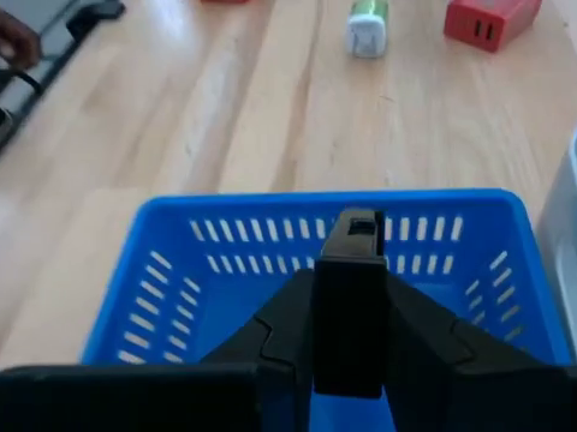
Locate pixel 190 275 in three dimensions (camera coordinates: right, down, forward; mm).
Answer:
(-46, 28, 186)

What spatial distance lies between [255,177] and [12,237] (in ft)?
0.513

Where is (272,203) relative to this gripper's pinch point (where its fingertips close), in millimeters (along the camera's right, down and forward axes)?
(-21, -24, 48)

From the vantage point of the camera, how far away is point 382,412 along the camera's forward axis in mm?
156

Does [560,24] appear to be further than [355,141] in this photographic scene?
Yes

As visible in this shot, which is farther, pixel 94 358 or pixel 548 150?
pixel 548 150

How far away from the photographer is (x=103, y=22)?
401 mm

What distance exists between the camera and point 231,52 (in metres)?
0.331

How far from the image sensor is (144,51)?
1.168 ft

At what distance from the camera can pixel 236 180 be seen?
245mm

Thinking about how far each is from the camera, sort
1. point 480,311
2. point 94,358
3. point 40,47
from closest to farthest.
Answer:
point 94,358 → point 480,311 → point 40,47

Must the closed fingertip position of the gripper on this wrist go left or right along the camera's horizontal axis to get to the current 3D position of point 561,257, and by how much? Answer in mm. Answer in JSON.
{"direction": "right", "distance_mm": 73}

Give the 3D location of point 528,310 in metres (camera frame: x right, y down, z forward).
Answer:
(0.079, 0.031, 0.124)

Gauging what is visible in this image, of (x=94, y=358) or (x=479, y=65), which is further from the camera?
(x=479, y=65)

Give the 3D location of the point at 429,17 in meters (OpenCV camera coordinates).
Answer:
(0.116, -0.164, 0.316)

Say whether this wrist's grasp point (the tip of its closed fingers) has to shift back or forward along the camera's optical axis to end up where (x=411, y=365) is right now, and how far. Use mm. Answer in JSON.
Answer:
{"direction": "back", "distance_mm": 38}

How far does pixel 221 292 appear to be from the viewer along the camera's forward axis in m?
0.197

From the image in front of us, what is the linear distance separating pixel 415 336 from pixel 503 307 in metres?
0.092

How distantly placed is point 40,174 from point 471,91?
0.303 metres

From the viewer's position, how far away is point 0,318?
0.215 metres

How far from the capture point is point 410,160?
9.12 inches

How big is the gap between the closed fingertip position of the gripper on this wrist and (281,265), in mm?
80

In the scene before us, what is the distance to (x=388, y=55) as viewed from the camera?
0.295 m

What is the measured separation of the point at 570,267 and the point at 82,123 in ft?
1.061

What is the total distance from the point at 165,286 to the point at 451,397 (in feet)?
0.454

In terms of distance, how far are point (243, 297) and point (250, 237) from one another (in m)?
0.037

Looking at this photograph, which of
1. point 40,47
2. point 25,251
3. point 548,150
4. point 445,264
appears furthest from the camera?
point 40,47
